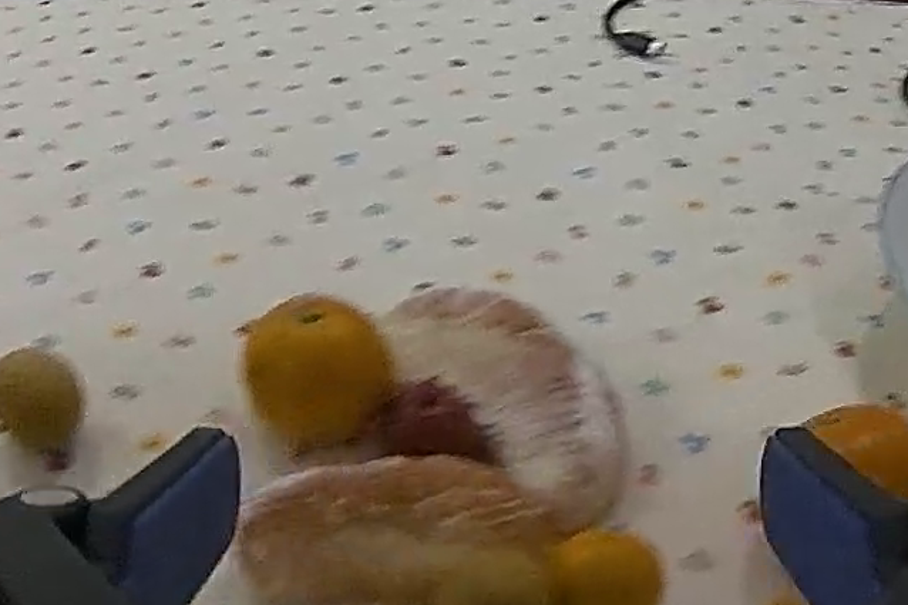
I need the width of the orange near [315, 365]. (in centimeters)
3.6 centimeters

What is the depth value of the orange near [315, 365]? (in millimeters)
253 millimeters

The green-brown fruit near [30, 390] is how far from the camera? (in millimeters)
243 millimeters

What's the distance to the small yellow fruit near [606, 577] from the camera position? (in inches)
8.2 inches

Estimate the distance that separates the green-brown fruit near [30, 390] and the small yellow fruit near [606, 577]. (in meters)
0.147 meters

